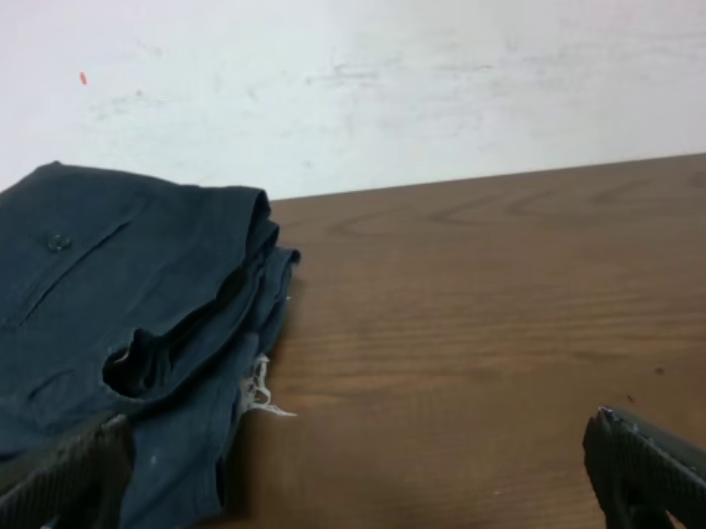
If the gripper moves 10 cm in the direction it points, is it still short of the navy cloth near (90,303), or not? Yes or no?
Yes.
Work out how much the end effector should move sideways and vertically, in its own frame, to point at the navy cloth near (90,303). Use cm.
16.0 cm left, 7.2 cm down.
